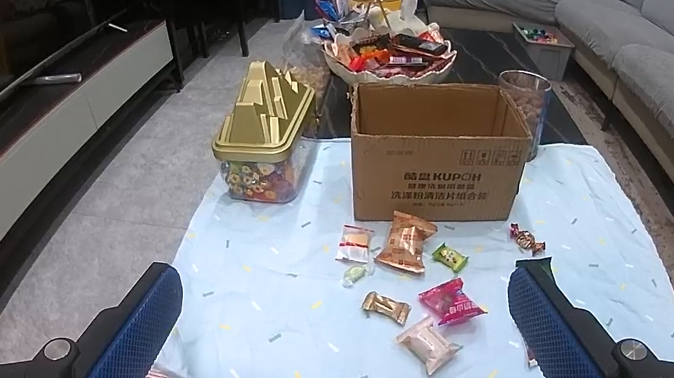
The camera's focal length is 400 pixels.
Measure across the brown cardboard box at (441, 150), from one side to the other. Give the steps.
Physical size ≈ 20.6 cm
Edges: (441, 85), (441, 220)
Apparent size = 220 - 85 = 135 px
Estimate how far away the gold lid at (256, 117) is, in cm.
60.6
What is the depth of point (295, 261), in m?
0.518
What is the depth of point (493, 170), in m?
0.500
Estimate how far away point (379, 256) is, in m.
0.510
